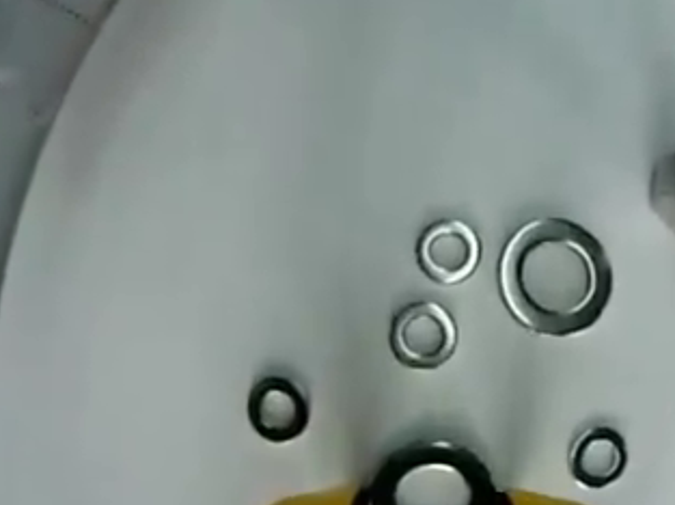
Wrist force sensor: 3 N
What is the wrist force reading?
3 N
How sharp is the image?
It is somewhat soft and blurry.
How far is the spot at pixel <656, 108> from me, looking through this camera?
The depth is 130 millimetres.
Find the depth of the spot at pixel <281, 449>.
Depth: 122 millimetres.
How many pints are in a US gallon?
There are 8 pints in a US gallon.
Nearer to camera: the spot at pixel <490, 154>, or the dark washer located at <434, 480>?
That would be the dark washer located at <434, 480>.
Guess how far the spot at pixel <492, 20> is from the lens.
Maybe 150 millimetres.
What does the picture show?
Several ring-shaped washers, some silvery and some dark, lie on a pale, smooth surface, with a black and yellow object at the bottom edge.
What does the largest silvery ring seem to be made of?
It seems to be made of shiny metal.
